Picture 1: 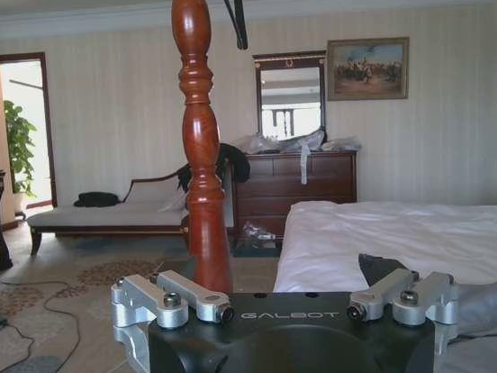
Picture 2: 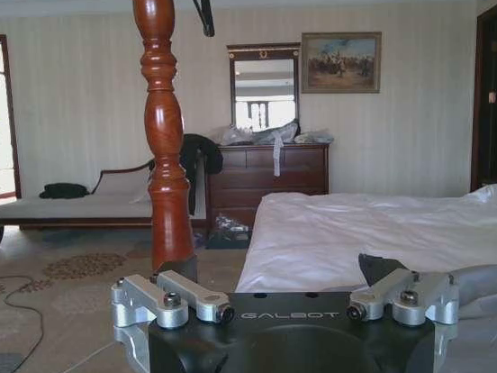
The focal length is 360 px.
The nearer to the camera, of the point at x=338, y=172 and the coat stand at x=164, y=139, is the coat stand at x=164, y=139.
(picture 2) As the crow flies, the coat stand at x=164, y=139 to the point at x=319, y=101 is 11 feet.
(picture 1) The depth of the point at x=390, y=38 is 12 feet.
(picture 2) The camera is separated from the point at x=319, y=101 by 12 feet.
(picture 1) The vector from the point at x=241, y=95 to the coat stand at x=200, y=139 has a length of 10 feet.
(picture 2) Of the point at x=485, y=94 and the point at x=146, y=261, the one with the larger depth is the point at x=485, y=94.
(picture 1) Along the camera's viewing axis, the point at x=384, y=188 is 12 feet out.
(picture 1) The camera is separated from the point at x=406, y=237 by 4 feet.
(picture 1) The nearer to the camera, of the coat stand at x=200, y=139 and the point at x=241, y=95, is the coat stand at x=200, y=139.
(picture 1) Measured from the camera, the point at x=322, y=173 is 11 feet away.
